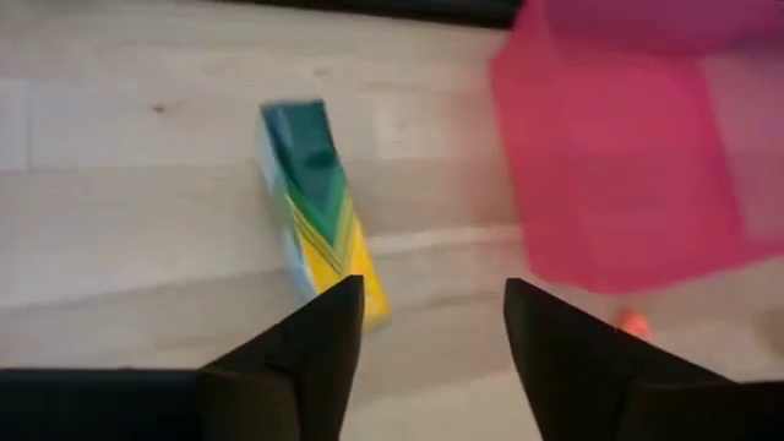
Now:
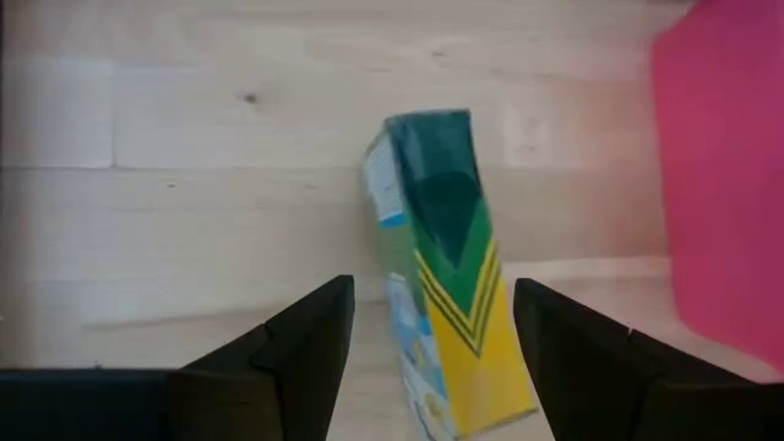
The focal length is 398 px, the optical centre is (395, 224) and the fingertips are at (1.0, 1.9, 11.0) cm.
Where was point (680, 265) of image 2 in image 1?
[527, 229]
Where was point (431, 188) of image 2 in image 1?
[299, 156]
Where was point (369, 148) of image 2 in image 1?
[256, 138]
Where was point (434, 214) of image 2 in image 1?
[302, 175]
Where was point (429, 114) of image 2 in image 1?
[296, 104]
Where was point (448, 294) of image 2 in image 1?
[318, 232]
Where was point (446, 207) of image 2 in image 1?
[311, 169]
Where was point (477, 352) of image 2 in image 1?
[340, 273]
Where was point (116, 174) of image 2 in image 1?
[34, 175]
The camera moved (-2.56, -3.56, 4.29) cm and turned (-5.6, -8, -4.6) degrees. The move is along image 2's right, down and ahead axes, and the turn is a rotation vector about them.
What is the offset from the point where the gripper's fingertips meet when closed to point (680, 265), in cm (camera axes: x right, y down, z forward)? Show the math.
In image 1: (527, 229)
Lens distortion: small
Corrected for the turn = (527, 229) rotated by (5.6, 8, 4.6) degrees = (593, 203)
Shift in x = 593 - 680 = -87 px
Pixels from centre = 593 - 395 = 198 px
Depth = (focal length * move right - pixels from centre * move ahead) / shift = (398 * (-2.56) - 198 * 4.29) / (-87) = (-1018.88 - 849.42) / (-87) = -1868.3 / (-87) = 21.5 cm
Right of the camera ~ 15.6 cm
Down from the camera ~ 2.2 cm
From the fingertips = (right, down, depth) - fingertips = (15.6, 2.2, 21.5) - (1.0, 1.9, 11.0) = (14.6, 0.3, 10.5) cm
If I closed now, would that point be between the fingertips? no
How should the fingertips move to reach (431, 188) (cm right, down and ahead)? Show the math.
In image 1: (299, 156)
Lens distortion: small
Corrected for the turn = (299, 156) rotated by (5.6, 8, 4.6) degrees = (362, 112)
Shift in y = 112 - 188 = -76 px
Pixels from centre = 112 - 224 = -112 px
Depth = (focal length * move down - pixels from centre * move ahead) / shift = (398 * (-3.56) - (-112) * 4.29) / (-76) = (-1416.88 - (-480.48)) / (-76) = -936.4 / (-76) = 12.3 cm
Right of the camera = (x - centre x) * depth / focal length = (431 - 395) * 12.3 / 398 = 1.1 cm
Down from the camera = (y - centre y) * depth / focal length = (188 - 224) * 12.3 / 398 = -1.1 cm
From the fingertips = (right, down, depth) - fingertips = (1.1, -1.1, 12.3) - (1.0, 1.9, 11.0) = (0.1, -3.0, 1.3) cm
If I closed now, would that point be between the fingertips? no
